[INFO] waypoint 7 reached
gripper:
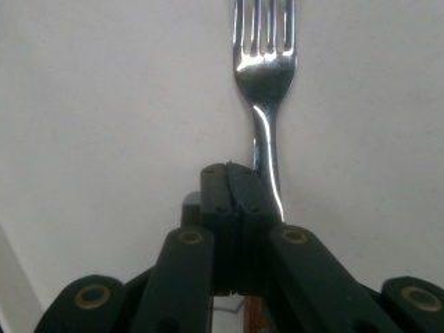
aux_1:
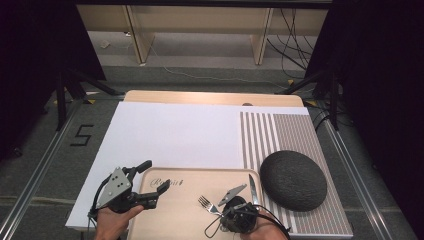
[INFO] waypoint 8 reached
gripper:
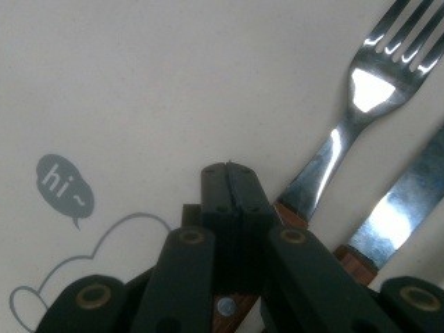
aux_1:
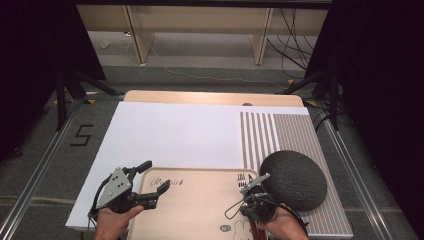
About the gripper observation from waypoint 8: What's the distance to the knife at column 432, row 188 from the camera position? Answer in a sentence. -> The range from the camera to the knife at column 432, row 188 is 0.106 metres.
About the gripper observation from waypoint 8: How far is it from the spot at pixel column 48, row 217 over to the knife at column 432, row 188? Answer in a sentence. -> The distance of the spot at pixel column 48, row 217 from the knife at column 432, row 188 is about 0.143 metres.
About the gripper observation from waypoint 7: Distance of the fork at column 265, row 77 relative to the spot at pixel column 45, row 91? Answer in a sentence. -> The Euclidean distance from the spot at pixel column 45, row 91 to the fork at column 265, row 77 measures 0.098 metres.
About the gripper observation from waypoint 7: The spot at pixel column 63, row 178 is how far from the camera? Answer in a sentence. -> In camera coordinates, the spot at pixel column 63, row 178 has a depth of 0.124 metres.
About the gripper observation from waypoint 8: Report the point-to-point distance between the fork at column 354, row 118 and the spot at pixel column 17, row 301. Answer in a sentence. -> In the real scene, the fork at column 354, row 118 and the spot at pixel column 17, row 301 are separated by 0.150 metres, point to point.
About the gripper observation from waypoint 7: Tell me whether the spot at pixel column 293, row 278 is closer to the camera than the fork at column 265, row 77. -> yes
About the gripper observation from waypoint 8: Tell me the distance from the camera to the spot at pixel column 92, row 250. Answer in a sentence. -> The z-distance from the camera to the spot at pixel column 92, row 250 is 0.116 metres.
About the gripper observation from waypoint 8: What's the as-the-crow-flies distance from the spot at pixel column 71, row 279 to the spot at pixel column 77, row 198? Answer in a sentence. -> The distance of the spot at pixel column 71, row 279 from the spot at pixel column 77, row 198 is about 0.033 metres.
